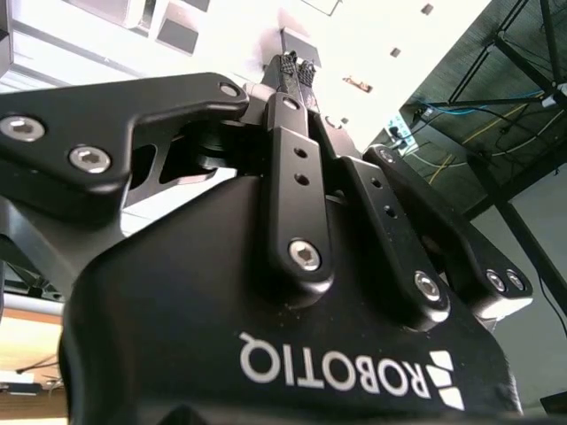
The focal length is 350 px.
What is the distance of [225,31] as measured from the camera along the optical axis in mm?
288

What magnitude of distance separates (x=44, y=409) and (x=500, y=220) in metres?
1.88

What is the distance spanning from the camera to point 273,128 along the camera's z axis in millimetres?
103

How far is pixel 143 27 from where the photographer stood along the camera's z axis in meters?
0.28

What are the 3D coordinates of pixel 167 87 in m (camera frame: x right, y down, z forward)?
(-0.032, -0.035, 0.099)

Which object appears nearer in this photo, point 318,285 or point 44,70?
point 318,285

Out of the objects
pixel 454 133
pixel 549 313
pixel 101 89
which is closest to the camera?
pixel 101 89

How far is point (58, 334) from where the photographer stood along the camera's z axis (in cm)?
93.0

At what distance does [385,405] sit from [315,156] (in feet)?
0.21

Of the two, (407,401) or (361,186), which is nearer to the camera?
(407,401)

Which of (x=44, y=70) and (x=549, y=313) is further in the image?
(x=549, y=313)

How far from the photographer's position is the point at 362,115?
354mm

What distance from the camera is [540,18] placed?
103.5 centimetres

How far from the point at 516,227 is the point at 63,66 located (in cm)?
134.0

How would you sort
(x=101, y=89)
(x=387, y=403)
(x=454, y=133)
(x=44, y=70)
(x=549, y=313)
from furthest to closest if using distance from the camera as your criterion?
(x=454, y=133) > (x=549, y=313) > (x=44, y=70) > (x=101, y=89) > (x=387, y=403)

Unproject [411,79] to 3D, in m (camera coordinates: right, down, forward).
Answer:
(0.122, -0.123, 0.326)

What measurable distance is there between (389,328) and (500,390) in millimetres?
28

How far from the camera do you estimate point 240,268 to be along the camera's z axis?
7.0 cm

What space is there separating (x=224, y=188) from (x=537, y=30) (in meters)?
1.37

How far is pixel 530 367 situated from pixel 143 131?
1411 millimetres

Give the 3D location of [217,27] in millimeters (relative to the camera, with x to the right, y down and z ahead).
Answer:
(-52, -150, 285)

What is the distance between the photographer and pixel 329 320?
0.231ft

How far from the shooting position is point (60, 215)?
0.227ft
